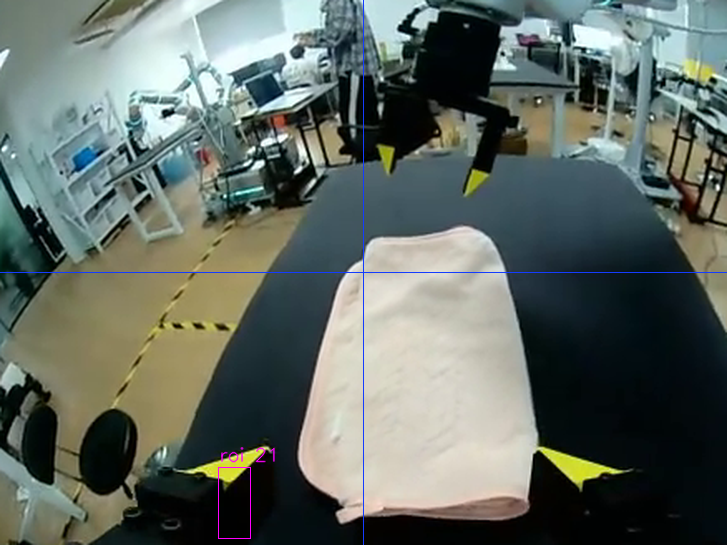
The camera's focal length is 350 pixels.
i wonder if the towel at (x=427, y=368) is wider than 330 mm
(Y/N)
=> N.
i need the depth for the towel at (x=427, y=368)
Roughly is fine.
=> Roughly 345 mm.
